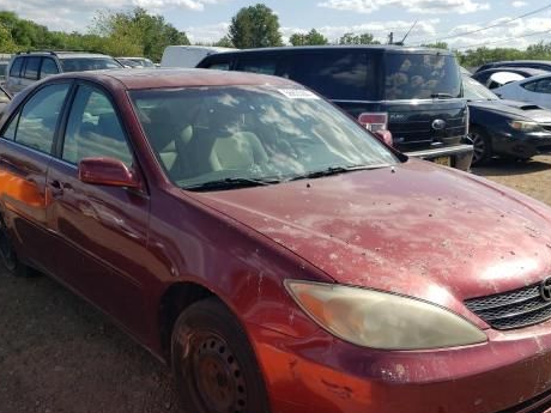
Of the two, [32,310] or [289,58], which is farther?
[289,58]

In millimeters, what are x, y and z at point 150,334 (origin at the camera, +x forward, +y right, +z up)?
(2991, -617, -632)

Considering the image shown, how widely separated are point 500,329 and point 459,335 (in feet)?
0.66

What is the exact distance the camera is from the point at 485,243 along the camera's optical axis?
255 cm

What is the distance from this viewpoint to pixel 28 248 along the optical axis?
423 cm

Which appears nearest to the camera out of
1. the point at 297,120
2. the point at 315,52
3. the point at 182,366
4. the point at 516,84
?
the point at 182,366

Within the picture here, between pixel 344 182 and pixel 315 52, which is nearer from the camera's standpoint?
pixel 344 182

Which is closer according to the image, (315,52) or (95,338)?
(95,338)

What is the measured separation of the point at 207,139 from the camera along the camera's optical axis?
127 inches

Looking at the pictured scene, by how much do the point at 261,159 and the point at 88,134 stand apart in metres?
1.05

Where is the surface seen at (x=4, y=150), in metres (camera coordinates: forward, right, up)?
(4.44, -1.97, 0.41)

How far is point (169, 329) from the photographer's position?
9.59 feet

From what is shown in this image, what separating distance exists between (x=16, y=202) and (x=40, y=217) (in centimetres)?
46

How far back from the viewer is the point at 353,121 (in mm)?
4087

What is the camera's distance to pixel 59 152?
3.75 m

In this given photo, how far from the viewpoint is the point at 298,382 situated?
2.16 meters

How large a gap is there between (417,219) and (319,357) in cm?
91

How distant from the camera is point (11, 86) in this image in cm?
1456

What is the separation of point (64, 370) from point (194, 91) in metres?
1.74

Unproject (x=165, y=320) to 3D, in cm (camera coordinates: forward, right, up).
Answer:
(290, -52, -54)

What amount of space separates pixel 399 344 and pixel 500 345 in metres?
0.39

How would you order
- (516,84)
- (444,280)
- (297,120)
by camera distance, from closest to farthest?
(444,280)
(297,120)
(516,84)

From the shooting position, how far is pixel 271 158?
10.9 feet
